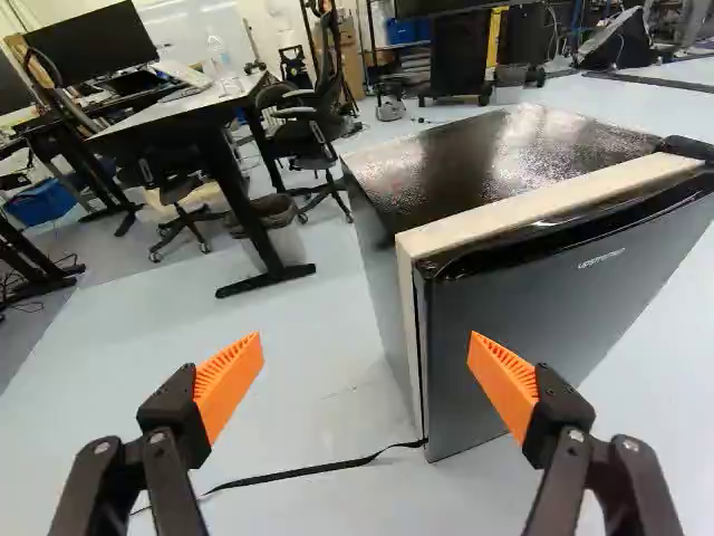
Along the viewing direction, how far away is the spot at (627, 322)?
20.4 inches
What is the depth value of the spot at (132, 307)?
61.6 inches
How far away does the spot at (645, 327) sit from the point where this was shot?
39.2 inches
